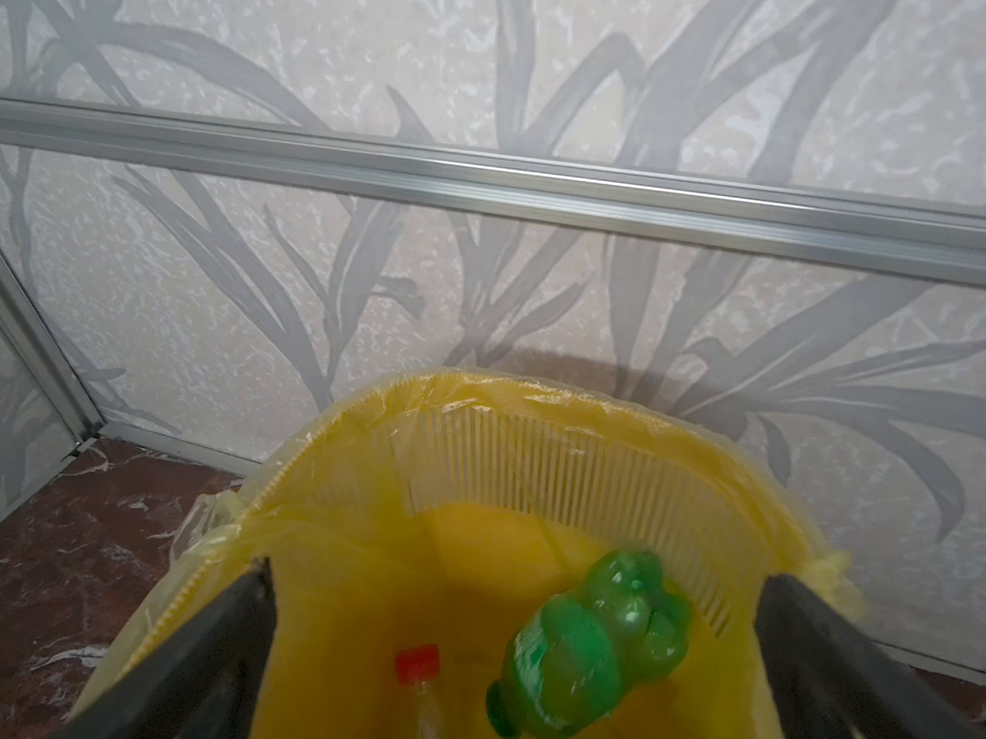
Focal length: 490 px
Input: Which way would a fan aimed from the red-capped bottle located at (419, 668) at the green bottle located at (591, 654) push the air, right or left as seen by the camera?
Output: right
Input: During a left-to-right gripper sweep in the camera's view, is the red-capped bottle located at (419, 668) reached before or after the gripper's present spot?
Output: before
